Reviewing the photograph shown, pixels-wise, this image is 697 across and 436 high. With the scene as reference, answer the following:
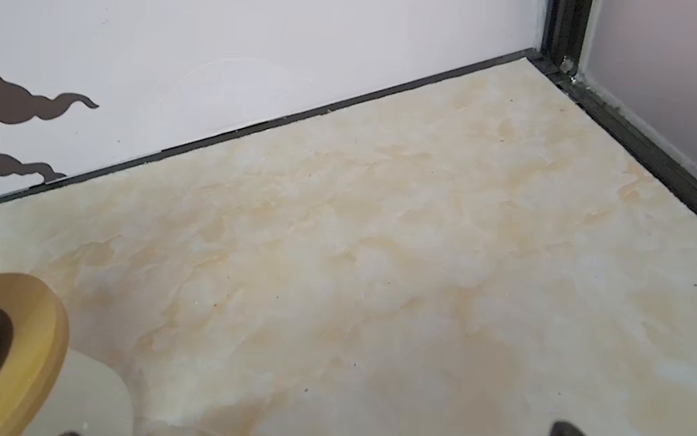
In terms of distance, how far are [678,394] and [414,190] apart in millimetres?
196

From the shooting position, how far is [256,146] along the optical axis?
437 mm

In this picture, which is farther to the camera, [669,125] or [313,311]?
[669,125]

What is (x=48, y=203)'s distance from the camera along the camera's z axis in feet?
1.388

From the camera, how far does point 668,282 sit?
0.295 m

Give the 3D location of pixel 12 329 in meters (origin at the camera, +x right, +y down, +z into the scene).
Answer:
(-0.158, 0.049, 0.208)

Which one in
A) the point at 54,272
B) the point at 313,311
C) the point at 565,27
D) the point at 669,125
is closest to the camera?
the point at 313,311

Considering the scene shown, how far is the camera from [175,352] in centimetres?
30.3

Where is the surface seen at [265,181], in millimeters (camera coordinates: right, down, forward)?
(-76, -31, 403)

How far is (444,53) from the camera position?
500mm

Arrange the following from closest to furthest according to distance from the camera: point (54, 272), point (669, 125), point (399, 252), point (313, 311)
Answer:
point (313, 311), point (399, 252), point (54, 272), point (669, 125)

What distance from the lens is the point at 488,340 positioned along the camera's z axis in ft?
0.933

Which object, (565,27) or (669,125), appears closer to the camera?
(669,125)

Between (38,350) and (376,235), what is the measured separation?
0.724 ft

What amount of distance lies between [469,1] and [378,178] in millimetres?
223

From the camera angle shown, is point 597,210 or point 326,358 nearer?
point 326,358

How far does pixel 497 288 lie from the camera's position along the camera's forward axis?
1.005 ft

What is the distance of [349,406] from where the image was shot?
0.268 metres

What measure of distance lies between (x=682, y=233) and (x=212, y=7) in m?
0.411

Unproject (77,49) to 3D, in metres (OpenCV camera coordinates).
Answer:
(-0.261, -0.151, 0.414)

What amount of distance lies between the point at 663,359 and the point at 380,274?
161mm

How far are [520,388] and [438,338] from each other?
0.162 feet

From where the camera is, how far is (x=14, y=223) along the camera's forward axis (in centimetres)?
41.2
